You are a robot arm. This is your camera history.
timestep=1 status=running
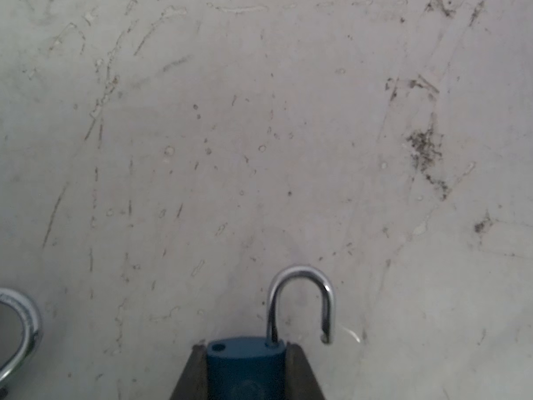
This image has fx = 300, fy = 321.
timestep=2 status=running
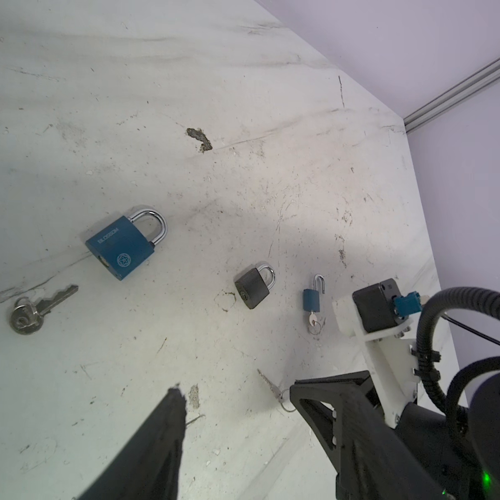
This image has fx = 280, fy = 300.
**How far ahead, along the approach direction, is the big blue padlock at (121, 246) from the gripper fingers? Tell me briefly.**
140 mm more.

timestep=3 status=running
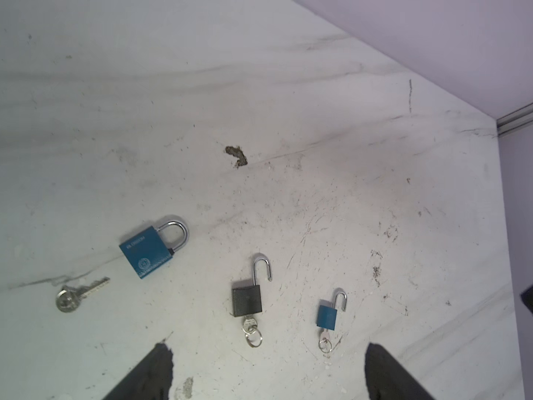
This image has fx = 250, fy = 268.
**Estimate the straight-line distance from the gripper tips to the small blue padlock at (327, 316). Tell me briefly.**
237 mm, roughly.

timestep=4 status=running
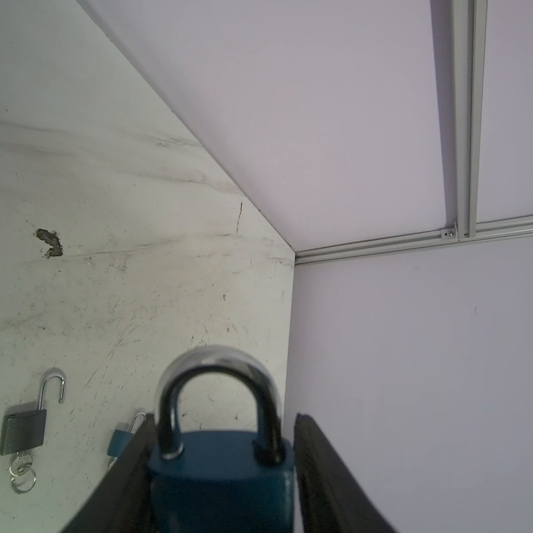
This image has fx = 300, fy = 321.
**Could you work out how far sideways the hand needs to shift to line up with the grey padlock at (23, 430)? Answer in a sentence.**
It's 183 mm left.

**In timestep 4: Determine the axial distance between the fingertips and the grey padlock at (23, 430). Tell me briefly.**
About 115 mm, forward only.

